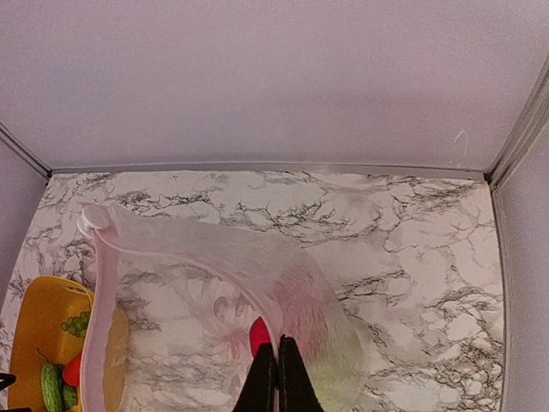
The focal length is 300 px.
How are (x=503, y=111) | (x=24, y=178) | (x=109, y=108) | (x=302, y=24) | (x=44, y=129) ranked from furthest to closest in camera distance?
(x=24, y=178) > (x=44, y=129) > (x=109, y=108) > (x=503, y=111) > (x=302, y=24)

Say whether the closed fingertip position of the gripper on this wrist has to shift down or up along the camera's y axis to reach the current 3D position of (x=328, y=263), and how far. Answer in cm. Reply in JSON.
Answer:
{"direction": "down", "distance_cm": 4.2}

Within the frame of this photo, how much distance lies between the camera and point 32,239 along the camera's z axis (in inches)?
24.76

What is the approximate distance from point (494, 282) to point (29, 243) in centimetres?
104.9

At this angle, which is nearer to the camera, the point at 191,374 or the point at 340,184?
the point at 191,374

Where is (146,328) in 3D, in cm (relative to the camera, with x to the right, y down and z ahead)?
(-21.0, 21.6, 45.3)

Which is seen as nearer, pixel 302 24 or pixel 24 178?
pixel 302 24

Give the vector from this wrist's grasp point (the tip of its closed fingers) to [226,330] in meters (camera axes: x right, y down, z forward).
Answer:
(-0.065, 0.143, 0.333)

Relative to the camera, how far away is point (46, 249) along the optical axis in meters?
0.60

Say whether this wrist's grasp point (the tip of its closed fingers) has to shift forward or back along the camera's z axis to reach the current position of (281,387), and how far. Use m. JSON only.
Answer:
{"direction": "back", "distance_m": 0.026}

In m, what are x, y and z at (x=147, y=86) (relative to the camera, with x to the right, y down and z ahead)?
(-0.201, -0.197, 0.444)

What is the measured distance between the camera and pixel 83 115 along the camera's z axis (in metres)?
0.53

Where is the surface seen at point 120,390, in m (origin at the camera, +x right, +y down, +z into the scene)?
(-0.250, 0.319, 0.392)

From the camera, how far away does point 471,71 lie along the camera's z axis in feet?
1.00

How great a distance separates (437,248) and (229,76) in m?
0.42

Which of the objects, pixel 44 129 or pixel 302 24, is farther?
pixel 44 129

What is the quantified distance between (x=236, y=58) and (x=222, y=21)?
6.2 cm

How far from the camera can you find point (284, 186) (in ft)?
1.75

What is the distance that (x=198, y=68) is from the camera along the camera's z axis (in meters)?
0.40

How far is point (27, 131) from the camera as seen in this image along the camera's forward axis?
609mm

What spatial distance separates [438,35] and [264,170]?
0.38 m

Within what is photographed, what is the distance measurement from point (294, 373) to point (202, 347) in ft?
1.34

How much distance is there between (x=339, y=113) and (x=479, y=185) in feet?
0.97

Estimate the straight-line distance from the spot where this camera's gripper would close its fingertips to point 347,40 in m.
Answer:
0.36

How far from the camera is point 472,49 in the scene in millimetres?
278

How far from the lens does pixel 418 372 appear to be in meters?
0.34

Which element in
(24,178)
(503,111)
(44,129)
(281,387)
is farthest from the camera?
(24,178)
